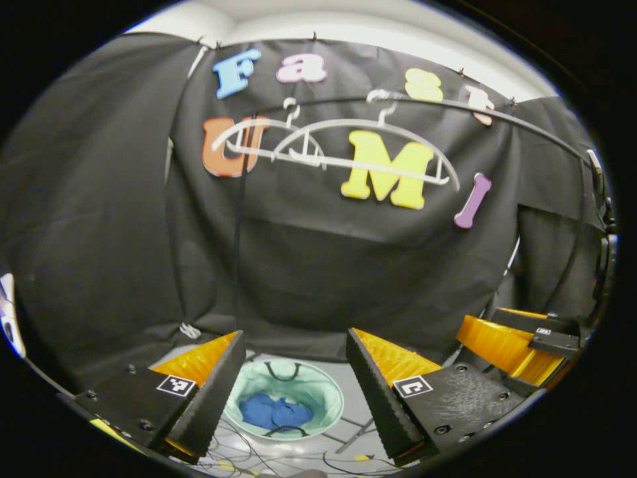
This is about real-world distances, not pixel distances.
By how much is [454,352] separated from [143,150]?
178.5 cm

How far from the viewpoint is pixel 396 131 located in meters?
0.648

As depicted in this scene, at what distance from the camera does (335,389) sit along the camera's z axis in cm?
40.2

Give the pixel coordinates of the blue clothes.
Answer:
(276, 411)

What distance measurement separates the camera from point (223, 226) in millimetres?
820

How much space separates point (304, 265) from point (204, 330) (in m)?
0.693

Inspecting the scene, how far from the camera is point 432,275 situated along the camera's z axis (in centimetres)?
78.5

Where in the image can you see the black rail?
(541, 133)

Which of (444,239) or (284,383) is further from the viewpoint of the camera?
(444,239)

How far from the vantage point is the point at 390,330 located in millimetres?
871

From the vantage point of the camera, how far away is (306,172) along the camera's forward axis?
72.9 centimetres

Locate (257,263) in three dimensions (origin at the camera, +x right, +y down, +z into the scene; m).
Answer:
(-0.259, 0.120, 0.865)

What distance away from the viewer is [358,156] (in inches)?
26.40

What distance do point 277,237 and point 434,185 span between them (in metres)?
0.646

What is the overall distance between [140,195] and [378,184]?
0.911 m

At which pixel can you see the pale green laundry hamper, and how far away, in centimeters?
(320, 394), 40.5 centimeters

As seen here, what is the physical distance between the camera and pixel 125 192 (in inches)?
20.88

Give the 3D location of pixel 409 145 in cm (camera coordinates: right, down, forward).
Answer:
(32.8, -37.4, 63.8)

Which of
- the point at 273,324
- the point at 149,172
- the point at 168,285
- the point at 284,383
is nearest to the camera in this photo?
the point at 284,383

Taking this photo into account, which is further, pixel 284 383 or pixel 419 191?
pixel 419 191
